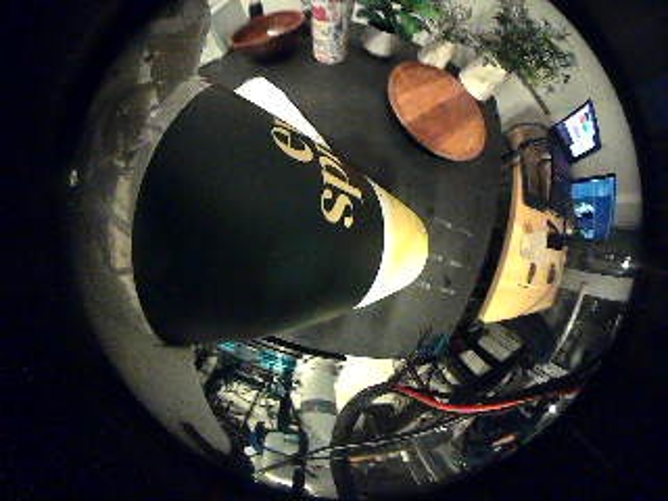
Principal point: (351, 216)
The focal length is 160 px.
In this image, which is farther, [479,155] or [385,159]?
[479,155]

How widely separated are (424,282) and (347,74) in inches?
19.54

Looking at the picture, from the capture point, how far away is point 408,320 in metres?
0.295

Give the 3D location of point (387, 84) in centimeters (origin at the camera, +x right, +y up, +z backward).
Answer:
(7.5, 29.5, -29.6)

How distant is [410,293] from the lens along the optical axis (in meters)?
0.296

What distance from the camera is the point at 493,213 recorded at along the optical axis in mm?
332

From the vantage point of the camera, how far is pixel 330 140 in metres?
0.280

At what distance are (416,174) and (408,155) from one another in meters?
0.042

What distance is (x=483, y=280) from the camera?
0.672 metres

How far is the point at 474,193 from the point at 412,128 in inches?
8.84

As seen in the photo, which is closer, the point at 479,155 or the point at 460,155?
the point at 460,155

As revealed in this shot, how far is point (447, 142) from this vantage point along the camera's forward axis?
0.892ft

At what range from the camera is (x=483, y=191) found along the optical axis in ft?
1.073

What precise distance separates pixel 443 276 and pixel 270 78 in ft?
1.981

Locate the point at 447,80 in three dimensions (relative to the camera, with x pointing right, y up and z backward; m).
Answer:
(0.234, 0.331, -0.278)

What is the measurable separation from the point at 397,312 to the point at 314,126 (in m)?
0.416

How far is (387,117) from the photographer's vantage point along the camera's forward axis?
11.57 inches

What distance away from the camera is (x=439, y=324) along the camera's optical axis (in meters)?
0.306

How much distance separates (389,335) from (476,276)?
10.41 inches

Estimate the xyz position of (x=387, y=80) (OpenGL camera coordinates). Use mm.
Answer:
(76, 310, -296)

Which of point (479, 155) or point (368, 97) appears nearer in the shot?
point (368, 97)
